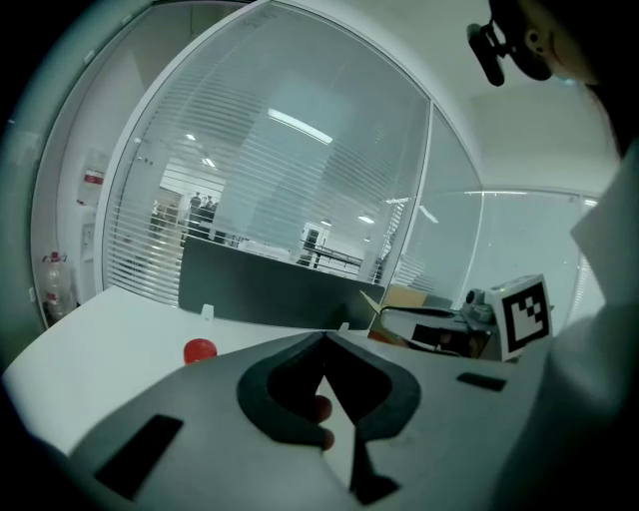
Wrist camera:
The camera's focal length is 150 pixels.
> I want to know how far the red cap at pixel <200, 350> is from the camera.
around 4.0 in
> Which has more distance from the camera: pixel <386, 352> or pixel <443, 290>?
pixel <443, 290>
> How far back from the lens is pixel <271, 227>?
around 20.1 in
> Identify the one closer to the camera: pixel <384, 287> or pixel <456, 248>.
pixel <384, 287>
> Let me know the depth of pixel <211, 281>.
around 15.5 in
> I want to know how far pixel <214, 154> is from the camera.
around 14.8 in
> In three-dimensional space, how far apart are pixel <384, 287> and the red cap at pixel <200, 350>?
around 31.0 in
